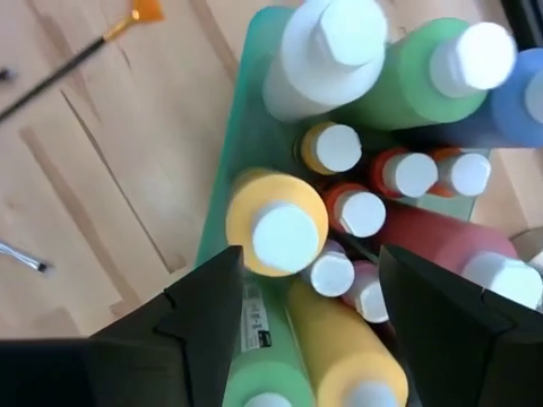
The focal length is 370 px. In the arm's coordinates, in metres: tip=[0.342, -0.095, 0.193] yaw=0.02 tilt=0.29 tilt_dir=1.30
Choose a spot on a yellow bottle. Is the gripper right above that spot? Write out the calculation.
Yellow bottle: at (274, 224)
Going straight down, the gripper lands at: (304, 237)
Error right in the image ≈ -0.013 m
Error up in the image ≈ 0.005 m
Image right, in the arm's axes = (cos(yaw), sin(yaw)) = (cos(0.02), sin(0.02)) = (1.000, 0.020)
Image up, in the arm's axes = (-sin(yaw), cos(yaw)) = (-0.020, 1.000)
Move = error right * image right + error up * image up = -0.013 * (1.000, 0.020) + 0.005 * (-0.020, 1.000) = (-0.013, 0.005) m
New position = tip + move = (0.342, -0.095) + (-0.013, 0.005) = (0.329, -0.090) m
Distance to move = sqrt((-0.013)^2 + 0.005^2) = 0.014 m
Lined up (within 0.02 m)? 0.014 < 0.02, so yes
